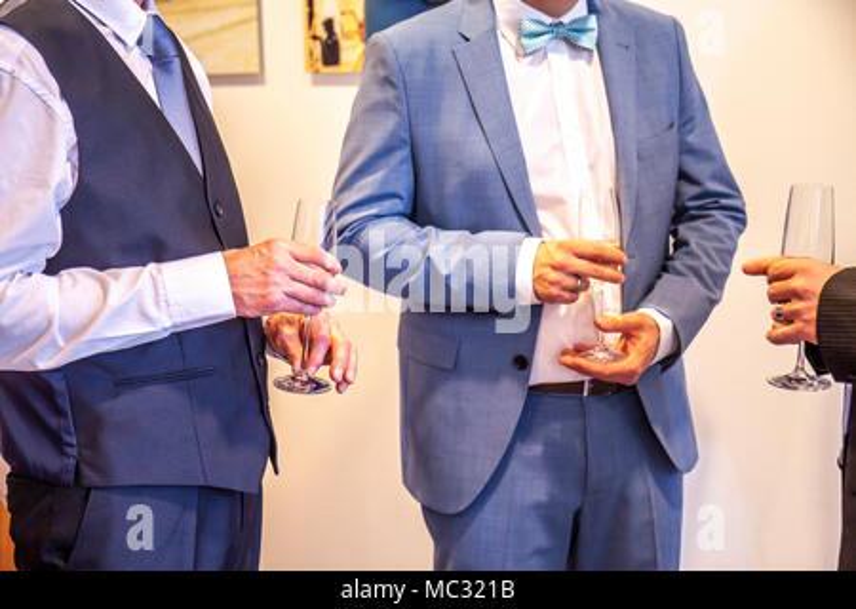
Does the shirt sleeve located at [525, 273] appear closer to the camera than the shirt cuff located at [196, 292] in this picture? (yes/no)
No
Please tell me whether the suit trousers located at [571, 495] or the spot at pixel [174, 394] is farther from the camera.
The suit trousers located at [571, 495]
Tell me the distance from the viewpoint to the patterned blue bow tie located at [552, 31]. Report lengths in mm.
Approx. 1801 millimetres
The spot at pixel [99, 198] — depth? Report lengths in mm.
Approx. 1439 millimetres
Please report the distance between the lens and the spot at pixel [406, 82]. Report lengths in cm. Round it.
Approx. 177 centimetres
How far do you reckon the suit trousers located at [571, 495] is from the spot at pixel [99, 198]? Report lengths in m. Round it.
Approx. 0.78 metres
